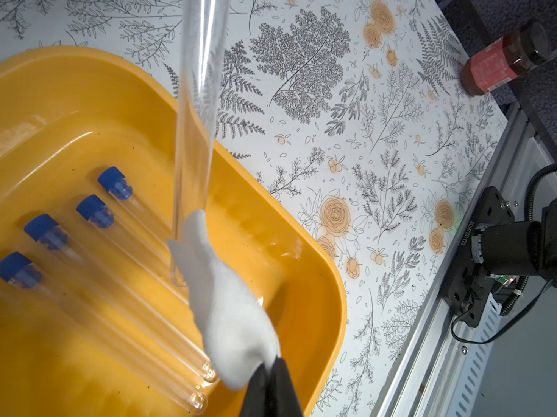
Prompt: my fingertips and the yellow tray near x=6, y=148, less than 10 cm apart?
a. Yes b. No
Response: b

Prompt: L/R offset to the test tube near x=16, y=270 from the tips?
a. left by 14.8 cm b. right by 14.8 cm
Response: a

Prompt: How far is the test tube near x=16, y=270 from me, looking through this camera?
a. 27.0 cm b. 47.9 cm c. 15.2 cm
Response: c

